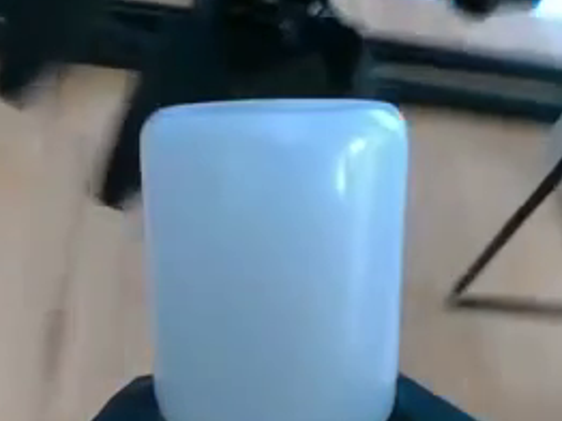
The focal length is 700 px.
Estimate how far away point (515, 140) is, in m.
0.635
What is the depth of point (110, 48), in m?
0.594
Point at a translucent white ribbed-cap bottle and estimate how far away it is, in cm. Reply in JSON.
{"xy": [271, 175], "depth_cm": 7.9}
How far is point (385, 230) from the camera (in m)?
0.085
